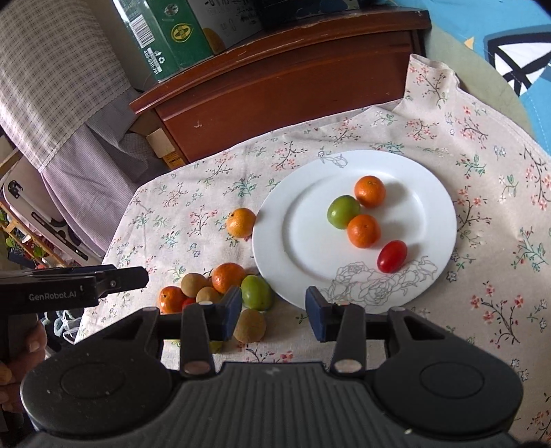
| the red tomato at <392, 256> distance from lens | 189mm |
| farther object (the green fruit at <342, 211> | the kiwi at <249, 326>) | the green fruit |
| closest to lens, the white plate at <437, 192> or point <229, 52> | the white plate at <437, 192> |
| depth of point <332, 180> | 287mm |
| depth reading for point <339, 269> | 218mm |
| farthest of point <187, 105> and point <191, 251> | point <187, 105> |
